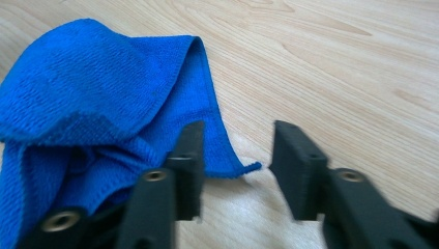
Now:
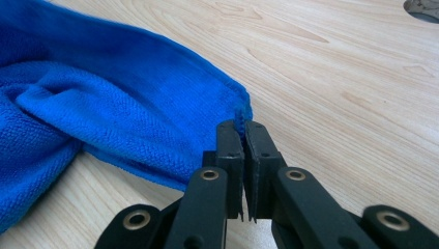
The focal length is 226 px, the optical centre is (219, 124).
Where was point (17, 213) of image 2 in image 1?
hidden
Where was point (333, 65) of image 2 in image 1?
[380, 61]
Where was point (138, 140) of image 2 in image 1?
moved
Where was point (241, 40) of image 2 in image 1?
[275, 36]
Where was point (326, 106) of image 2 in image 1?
[378, 105]
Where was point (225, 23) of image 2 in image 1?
[254, 17]
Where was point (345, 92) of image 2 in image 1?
[397, 90]
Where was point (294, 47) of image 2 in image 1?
[334, 41]
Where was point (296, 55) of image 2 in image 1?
[337, 50]
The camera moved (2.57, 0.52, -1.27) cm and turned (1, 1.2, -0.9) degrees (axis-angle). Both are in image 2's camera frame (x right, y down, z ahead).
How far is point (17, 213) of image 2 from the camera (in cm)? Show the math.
In image 1: hidden, so can't triangulate
Depth by eye ~ 11.2 cm
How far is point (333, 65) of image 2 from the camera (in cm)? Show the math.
In image 1: (380, 61)
Lens distortion: small
Without the rotation = (380, 61) rotated by (-1, -1.2, 0.9) degrees = (373, 69)
Disparity in x = 373 - 333 = 40 px
Pixels from centre = 373 - 219 = 154 px
Depth = (focal length * move right - pixels from centre * move ahead) / disparity = (226 * 2.57 - 154 * (-1.27)) / 40 = (580.82 - (-195.58)) / 40 = 776.4 / 40 = 19.4 cm
